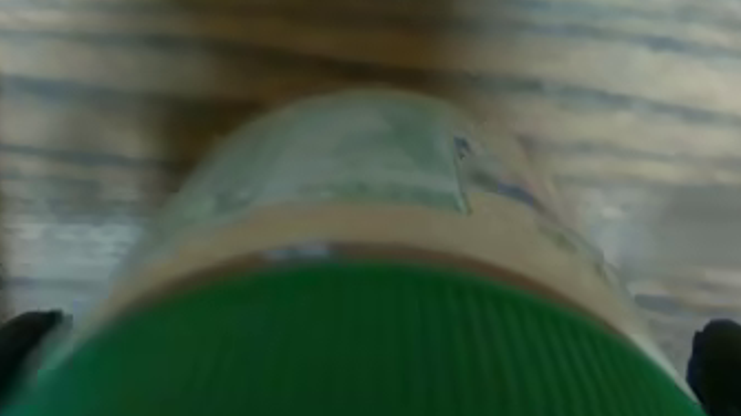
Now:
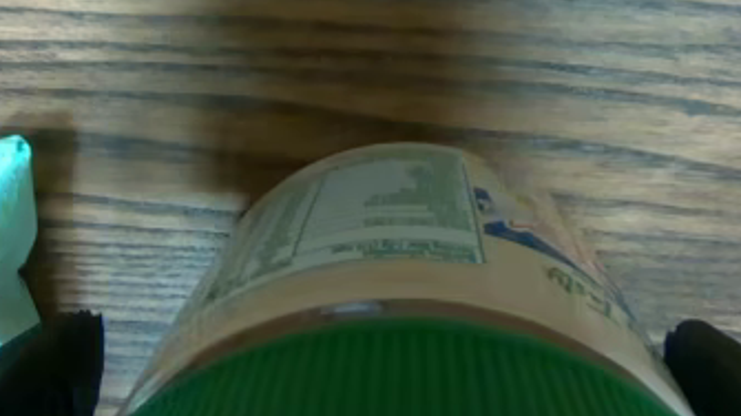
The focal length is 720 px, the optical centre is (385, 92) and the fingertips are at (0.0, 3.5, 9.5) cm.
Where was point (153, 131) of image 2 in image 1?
[81, 73]
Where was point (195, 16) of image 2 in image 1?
out of view
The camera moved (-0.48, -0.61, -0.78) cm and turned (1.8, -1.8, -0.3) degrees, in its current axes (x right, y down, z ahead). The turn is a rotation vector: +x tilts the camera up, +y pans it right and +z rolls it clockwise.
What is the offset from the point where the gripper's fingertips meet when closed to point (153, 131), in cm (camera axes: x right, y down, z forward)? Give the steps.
In image 1: (81, 73)
Lens distortion: small
With the camera's turn undone = (81, 73) rotated by (-1.8, 1.8, 0.3) degrees = (107, 94)
Parallax in x = 107 - 153 = -46 px
Pixels from centre = 107 - 385 = -278 px
Depth = (focal length * move right - pixels from centre * move ahead) / parallax = (720 * (-0.48) - (-278) * (-0.78)) / (-46) = (-345.6 - 216.84) / (-46) = -562.44 / (-46) = 12.2 cm
Right of the camera = (x - centre x) * depth / focal length = (153 - 385) * 12.2 / 720 = -3.9 cm
Down from the camera = (y - centre y) * depth / focal length = (131 - 92) * 12.2 / 720 = 0.7 cm
Offset = (right, down, depth) - fingertips = (-3.9, 0.7, 12.2) - (0.0, 3.5, 9.5) = (-3.9, -2.8, 2.7) cm
Between the fingers? no
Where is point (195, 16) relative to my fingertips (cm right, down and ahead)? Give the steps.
In image 1: out of view, so can't triangulate
Depth by eye ≈ 11.6 cm
Right of the camera = (x - centre x) * depth / focal length = (195 - 385) * 11.6 / 720 = -3.1 cm
Down from the camera = (y - centre y) * depth / focal length = (16 - 92) * 11.6 / 720 = -1.2 cm
Offset = (right, down, depth) - fingertips = (-3.1, -1.2, 11.6) - (0.0, 3.5, 9.5) = (-3.1, -4.7, 2.1) cm
Between the fingers? no
